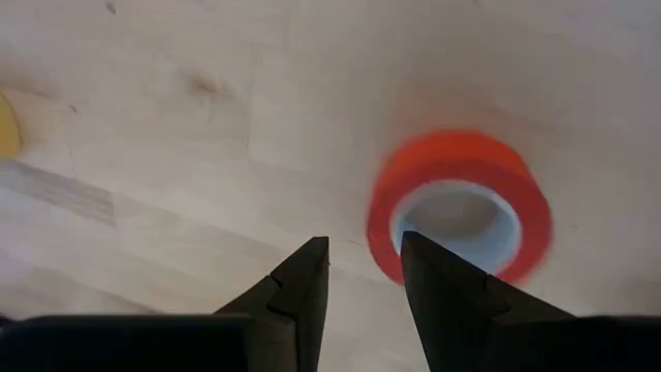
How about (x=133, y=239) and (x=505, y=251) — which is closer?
(x=505, y=251)

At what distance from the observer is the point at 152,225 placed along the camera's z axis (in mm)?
191

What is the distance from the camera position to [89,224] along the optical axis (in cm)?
20.5

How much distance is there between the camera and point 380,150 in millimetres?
132

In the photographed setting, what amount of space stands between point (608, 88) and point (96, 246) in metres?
0.273

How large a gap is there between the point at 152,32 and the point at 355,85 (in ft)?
0.271

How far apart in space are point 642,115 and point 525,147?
3.3 cm

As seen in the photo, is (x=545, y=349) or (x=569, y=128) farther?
(x=569, y=128)

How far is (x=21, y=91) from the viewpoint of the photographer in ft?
0.533

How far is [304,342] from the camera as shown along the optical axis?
2.52 inches

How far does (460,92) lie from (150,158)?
14.3 cm

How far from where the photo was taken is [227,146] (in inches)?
5.86

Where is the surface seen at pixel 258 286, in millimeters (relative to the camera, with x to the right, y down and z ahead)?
(-15, 20, 69)

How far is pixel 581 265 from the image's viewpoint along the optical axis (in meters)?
0.135

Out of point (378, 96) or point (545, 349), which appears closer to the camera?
point (545, 349)

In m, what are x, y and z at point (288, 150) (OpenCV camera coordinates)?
(-0.018, -0.016, 0.142)

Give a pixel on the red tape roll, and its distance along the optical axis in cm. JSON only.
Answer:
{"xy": [460, 207], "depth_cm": 12.6}

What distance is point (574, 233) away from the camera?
12.9 cm
